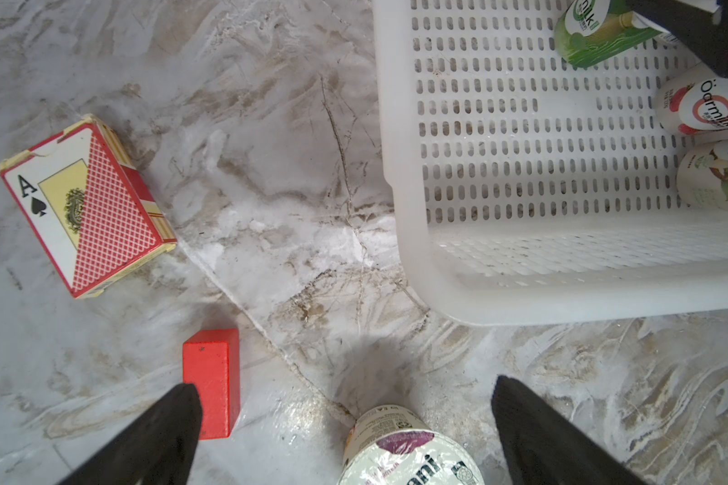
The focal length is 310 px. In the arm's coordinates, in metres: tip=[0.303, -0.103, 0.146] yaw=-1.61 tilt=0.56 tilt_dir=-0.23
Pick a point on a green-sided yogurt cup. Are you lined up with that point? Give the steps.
Green-sided yogurt cup: pixel (596, 10)
Going straight down, the gripper lands at: (326, 310)
Error right in the picture ≈ 0.176 m
Error up in the picture ≈ 0.191 m
Picture right, in the arm's axes = (cos(yaw), sin(yaw)) = (cos(-1.61), sin(-1.61)) = (-0.039, -0.999)
Picture up, in the arm's axes = (-sin(yaw), cos(yaw)) = (0.999, -0.039)
Move = error right * picture right + error up * picture up = 0.176 * (-0.039, -0.999) + 0.191 * (0.999, -0.039) = (0.184, -0.183) m
Target = tip + move = (0.303, -0.103) + (0.184, -0.183) = (0.487, -0.286) m
Length of the move = sqrt(0.184^2 + (-0.183)^2) = 0.260 m
Lined up (within 0.02 m)? 0.260 >= 0.02, so no
